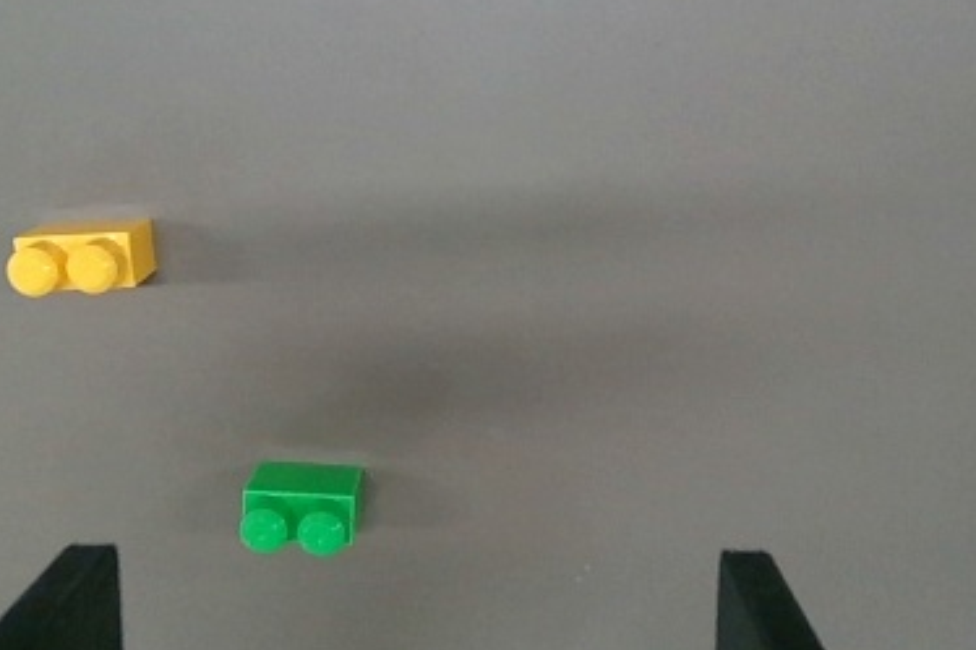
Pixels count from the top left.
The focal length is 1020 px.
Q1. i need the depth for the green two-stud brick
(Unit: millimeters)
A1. Around 560 mm.

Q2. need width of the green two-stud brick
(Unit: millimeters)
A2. Around 64 mm.

